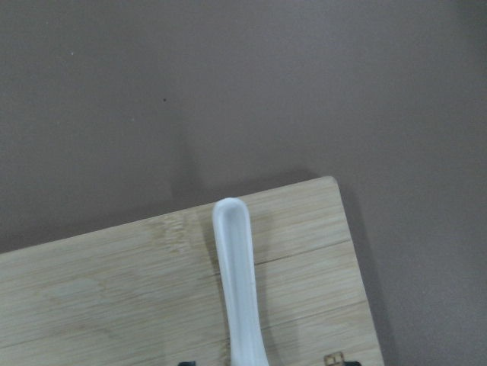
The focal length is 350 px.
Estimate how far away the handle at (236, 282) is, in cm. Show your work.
Real size ~ 1.5 cm
Edge pixels: (222, 285), (255, 280)
Size in the image = sqrt((255 - 222)**2 + (285 - 280)**2) = 33 px
Distance = focal length * real size / size in the image = 350 * 1.5 / 33 = 15.9 cm
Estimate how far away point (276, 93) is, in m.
0.195
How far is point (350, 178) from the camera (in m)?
0.195
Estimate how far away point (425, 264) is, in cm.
19.6
